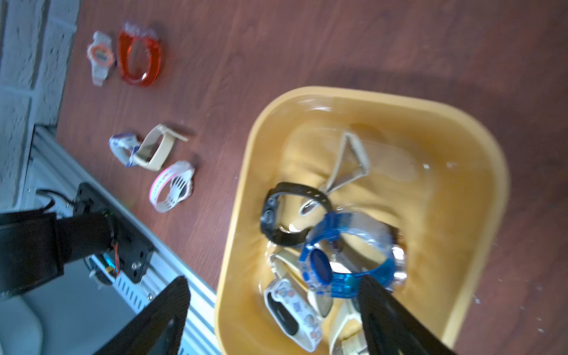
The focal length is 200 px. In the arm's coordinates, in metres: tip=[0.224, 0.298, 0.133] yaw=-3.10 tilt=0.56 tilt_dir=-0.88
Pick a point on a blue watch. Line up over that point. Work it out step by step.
Blue watch: at (332, 284)
Going straight down, the gripper lands at: (310, 234)
Error right in the picture ≈ 0.019 m
Error up in the picture ≈ -0.040 m
Picture right, in the arm's axes = (cos(yaw), sin(yaw)) = (cos(-3.10), sin(-3.10)) = (-0.999, -0.042)
Picture up, in the arm's axes = (-sin(yaw), cos(yaw)) = (0.042, -0.999)
Move = error right × picture right + error up × picture up = 0.019 × (-0.999, -0.042) + (-0.040) × (0.042, -0.999) = (-0.021, 0.039) m
New position = tip + move = (0.224, 0.298) + (-0.021, 0.039) = (0.203, 0.337) m
Distance to move = √((-0.021)² + 0.039²) = 0.044 m
Lined up to begin with (within 0.02 m)? 0.044 ≥ 0.02, so no
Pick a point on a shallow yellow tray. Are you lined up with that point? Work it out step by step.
Shallow yellow tray: at (435, 188)
Going straight down, the gripper lands at: (310, 234)
Error right in the picture ≈ 0.101 m
Error up in the picture ≈ 0.039 m
Picture right, in the arm's axes = (cos(yaw), sin(yaw)) = (cos(-3.10), sin(-3.10)) = (-0.999, -0.042)
Picture up, in the arm's axes = (-sin(yaw), cos(yaw)) = (0.042, -0.999)
Move = error right × picture right + error up × picture up = 0.101 × (-0.999, -0.042) + 0.039 × (0.042, -0.999) = (-0.099, -0.043) m
New position = tip + move = (0.224, 0.298) + (-0.099, -0.043) = (0.125, 0.255) m
Distance to move = √((-0.099)² + (-0.043)²) = 0.108 m
Lined up (within 0.02 m)? 0.108 ≥ 0.02, so no
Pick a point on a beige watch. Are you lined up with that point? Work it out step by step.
Beige watch: at (148, 160)
Going straight down, the gripper lands at: (310, 234)
Error right in the picture ≈ -0.241 m
Error up in the picture ≈ 0.063 m
Picture right, in the arm's axes = (cos(yaw), sin(yaw)) = (cos(-3.10), sin(-3.10)) = (-0.999, -0.042)
Picture up, in the arm's axes = (-sin(yaw), cos(yaw)) = (0.042, -0.999)
Move = error right × picture right + error up × picture up = -0.241 × (-0.999, -0.042) + 0.063 × (0.042, -0.999) = (0.243, -0.053) m
New position = tip + move = (0.224, 0.298) + (0.243, -0.053) = (0.467, 0.245) m
Distance to move = √(0.243² + (-0.053)²) = 0.249 m
Lined up (within 0.02 m)? 0.249 ≥ 0.02, so no
